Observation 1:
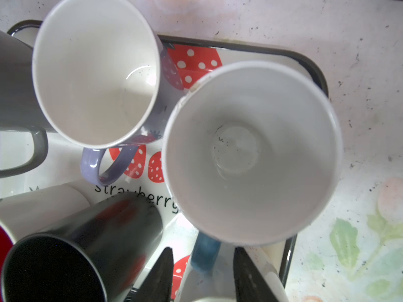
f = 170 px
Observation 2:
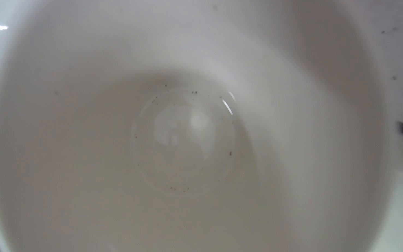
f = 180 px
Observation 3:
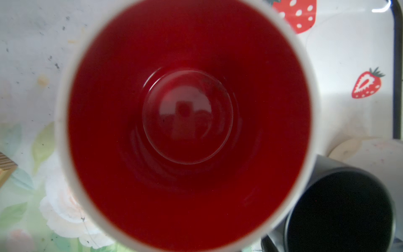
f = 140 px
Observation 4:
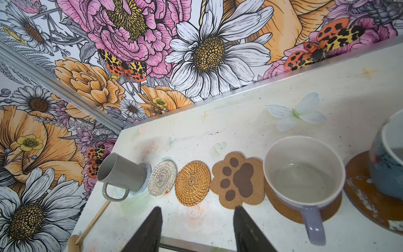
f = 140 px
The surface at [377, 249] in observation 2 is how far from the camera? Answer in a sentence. The surface at [377, 249] in observation 2 lies at roughly 0.129 m from the camera.
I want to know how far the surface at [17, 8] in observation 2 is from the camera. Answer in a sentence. The image puts the surface at [17, 8] in observation 2 at a depth of 0.119 m.
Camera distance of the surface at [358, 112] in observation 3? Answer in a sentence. In camera coordinates, the surface at [358, 112] in observation 3 has a depth of 0.191 m.
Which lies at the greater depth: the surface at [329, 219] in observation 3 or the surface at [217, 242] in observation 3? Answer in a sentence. Between the surface at [217, 242] in observation 3 and the surface at [329, 219] in observation 3, the one that lies farther from the camera is the surface at [329, 219] in observation 3.
